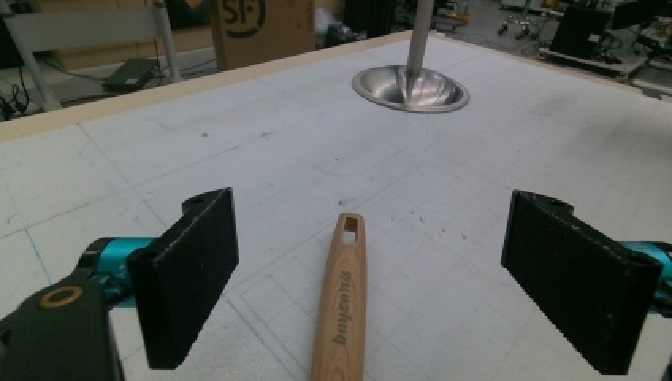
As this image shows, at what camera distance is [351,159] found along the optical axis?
1.004ft

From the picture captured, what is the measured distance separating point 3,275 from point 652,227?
432 mm

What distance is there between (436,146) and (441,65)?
0.26 m

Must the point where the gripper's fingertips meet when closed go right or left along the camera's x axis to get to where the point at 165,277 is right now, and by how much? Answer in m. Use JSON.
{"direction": "left", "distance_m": 0.042}

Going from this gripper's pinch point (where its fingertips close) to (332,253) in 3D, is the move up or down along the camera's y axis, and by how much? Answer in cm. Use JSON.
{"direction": "down", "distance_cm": 2.9}

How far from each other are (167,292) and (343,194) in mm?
205

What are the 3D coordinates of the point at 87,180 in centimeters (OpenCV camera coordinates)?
(-19.1, -0.8, 26.3)

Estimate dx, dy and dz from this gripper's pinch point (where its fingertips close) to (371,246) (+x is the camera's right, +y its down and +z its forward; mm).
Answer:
(14, 29, 112)

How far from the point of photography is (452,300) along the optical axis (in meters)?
0.20

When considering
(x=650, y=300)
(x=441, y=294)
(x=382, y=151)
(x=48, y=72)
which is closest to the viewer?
(x=650, y=300)

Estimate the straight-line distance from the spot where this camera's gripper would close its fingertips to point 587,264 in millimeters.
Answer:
61

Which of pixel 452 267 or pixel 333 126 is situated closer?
pixel 452 267

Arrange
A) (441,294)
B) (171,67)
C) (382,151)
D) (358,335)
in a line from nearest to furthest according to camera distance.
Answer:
(358,335) → (441,294) → (382,151) → (171,67)

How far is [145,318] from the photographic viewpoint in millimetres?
66

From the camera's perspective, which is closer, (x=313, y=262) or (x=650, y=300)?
(x=650, y=300)

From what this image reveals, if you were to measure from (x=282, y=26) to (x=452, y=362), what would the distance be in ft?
6.54

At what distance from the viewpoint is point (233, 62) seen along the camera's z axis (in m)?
1.86

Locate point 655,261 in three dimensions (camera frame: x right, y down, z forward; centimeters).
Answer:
(5.6, 1.2, 6.0)

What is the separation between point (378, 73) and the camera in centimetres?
46.2

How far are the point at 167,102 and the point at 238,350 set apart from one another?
0.997 feet

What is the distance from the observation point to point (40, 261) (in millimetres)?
202

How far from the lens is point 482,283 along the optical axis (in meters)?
0.21

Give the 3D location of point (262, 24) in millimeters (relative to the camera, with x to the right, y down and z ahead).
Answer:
(-390, -877, 1811)

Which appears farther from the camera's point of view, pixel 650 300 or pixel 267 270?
pixel 267 270

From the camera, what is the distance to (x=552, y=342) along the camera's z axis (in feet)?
0.59

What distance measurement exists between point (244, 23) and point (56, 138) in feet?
5.54

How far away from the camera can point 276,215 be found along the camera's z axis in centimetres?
24.4
